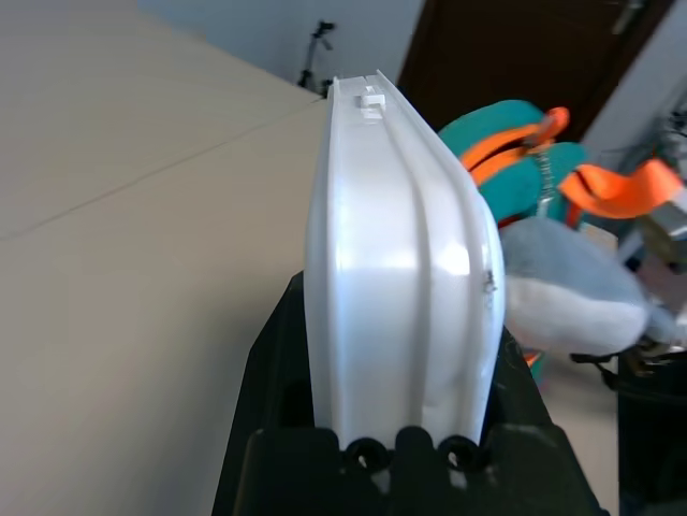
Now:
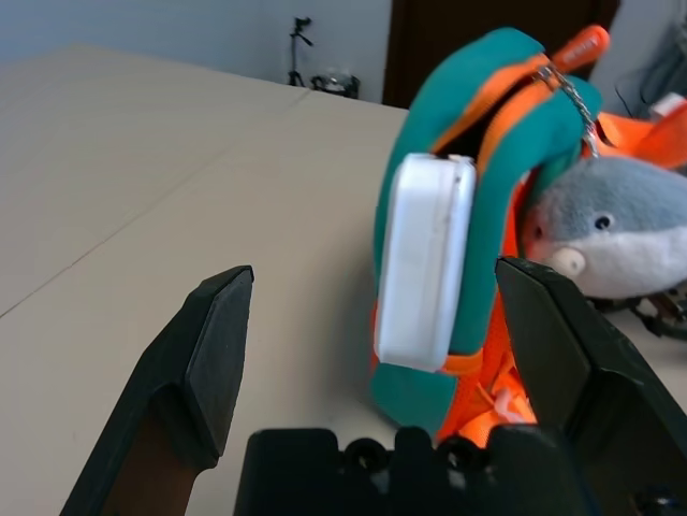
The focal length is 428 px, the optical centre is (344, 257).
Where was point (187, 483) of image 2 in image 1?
on the gripper
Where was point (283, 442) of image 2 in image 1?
on the gripper
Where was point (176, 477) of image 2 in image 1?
on the gripper
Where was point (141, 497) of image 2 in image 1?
on the gripper
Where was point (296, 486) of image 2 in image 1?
on the gripper
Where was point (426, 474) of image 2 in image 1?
on the gripper
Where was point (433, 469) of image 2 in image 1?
on the gripper
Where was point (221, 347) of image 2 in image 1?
on the gripper
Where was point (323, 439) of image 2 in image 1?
on the gripper
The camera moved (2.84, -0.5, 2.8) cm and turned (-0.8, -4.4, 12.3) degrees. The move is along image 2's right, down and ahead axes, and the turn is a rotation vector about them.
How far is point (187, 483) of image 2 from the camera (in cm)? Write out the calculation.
Same point in image 1: it moves with the camera, so can't triangulate
Depth ≈ 8.5 cm
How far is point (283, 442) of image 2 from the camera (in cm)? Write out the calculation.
Same point in image 1: it moves with the camera, so can't triangulate
Depth ≈ 6.6 cm
